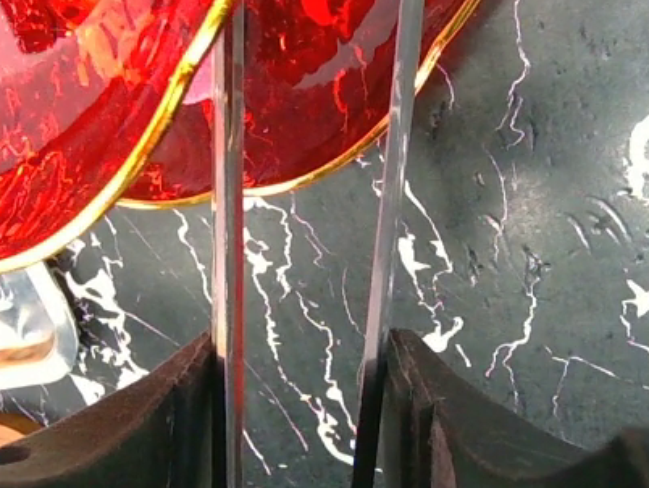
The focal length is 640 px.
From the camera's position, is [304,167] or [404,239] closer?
[304,167]

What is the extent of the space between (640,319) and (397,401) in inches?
5.80

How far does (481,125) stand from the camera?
218 millimetres

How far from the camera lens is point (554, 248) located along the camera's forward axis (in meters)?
0.226

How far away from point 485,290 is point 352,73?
9.4cm

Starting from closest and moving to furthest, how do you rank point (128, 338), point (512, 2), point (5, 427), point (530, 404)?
point (512, 2) → point (530, 404) → point (128, 338) → point (5, 427)

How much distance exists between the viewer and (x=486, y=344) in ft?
0.819

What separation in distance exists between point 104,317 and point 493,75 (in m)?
0.214

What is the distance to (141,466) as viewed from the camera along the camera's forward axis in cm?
7.9

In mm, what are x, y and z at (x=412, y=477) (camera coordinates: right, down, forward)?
(14, 38, 101)

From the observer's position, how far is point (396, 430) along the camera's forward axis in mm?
125

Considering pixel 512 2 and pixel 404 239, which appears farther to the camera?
pixel 404 239

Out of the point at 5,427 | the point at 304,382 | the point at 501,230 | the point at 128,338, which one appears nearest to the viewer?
the point at 501,230

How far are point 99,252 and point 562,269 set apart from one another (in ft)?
0.669

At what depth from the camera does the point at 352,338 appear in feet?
0.885

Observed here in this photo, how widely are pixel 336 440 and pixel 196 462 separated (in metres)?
0.193

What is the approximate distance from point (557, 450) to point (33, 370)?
318mm

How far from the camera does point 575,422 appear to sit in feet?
0.820

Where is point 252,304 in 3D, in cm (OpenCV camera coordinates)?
(-3.2, 2.7, 28.1)

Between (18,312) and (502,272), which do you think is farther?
(18,312)

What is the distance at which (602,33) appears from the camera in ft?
0.641

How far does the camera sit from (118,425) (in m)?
0.085

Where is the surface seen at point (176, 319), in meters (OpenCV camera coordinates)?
(-0.069, 0.035, 0.298)
